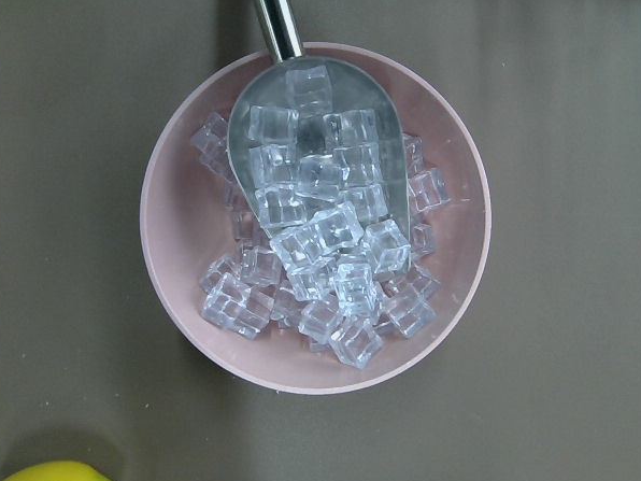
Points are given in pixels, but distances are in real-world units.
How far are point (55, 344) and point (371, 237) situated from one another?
25.4 cm

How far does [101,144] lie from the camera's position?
0.369m

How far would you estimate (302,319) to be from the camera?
0.311 m

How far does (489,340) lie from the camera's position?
390 mm

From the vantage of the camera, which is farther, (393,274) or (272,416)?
(272,416)

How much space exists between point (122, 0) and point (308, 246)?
238 mm

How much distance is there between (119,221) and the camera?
0.372 m

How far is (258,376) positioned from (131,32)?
0.265 metres

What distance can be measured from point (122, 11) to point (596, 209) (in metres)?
0.392

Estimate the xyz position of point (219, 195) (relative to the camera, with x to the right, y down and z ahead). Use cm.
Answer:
(-7.1, -3.2, 35.1)

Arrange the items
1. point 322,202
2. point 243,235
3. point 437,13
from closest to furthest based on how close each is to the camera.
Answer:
point 322,202, point 243,235, point 437,13

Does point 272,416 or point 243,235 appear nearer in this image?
point 243,235

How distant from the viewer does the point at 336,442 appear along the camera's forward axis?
1.271ft

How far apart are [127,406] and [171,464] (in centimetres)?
5.6

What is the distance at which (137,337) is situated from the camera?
1.235 feet

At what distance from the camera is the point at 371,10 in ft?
1.229

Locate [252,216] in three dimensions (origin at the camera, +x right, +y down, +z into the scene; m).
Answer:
(-0.047, -0.016, 0.345)

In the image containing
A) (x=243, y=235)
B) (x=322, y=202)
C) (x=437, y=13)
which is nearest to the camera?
(x=322, y=202)

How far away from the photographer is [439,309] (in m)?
0.308

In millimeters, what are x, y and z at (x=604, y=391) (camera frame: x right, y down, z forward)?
(229, 121, 396)

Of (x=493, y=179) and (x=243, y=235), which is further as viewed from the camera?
(x=493, y=179)

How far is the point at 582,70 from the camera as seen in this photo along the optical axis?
1.259 ft

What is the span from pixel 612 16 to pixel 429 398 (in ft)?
1.090
